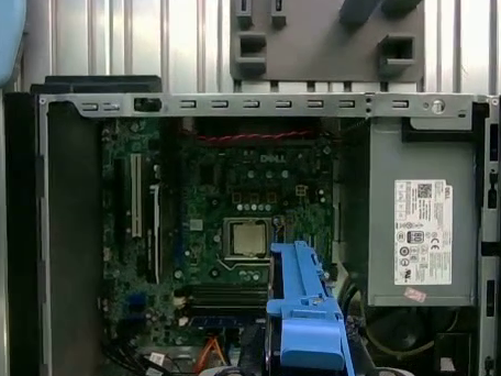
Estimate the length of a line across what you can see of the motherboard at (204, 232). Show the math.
Physical span ≈ 24.2 cm
Endpoints: (103, 232), (332, 232)
Span in the image = 332 - 103 = 229 px
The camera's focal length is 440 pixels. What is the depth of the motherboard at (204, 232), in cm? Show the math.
Distance = focal length * physical span / span in the image = 440 * 24.2 / 229 = 46.5 cm
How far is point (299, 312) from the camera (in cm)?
14.1
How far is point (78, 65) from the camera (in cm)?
46.8
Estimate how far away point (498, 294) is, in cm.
31.0
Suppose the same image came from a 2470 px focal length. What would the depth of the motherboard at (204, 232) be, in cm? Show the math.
Distance = focal length * physical span / span in the image = 2470 * 24.2 / 229 = 261.0 cm
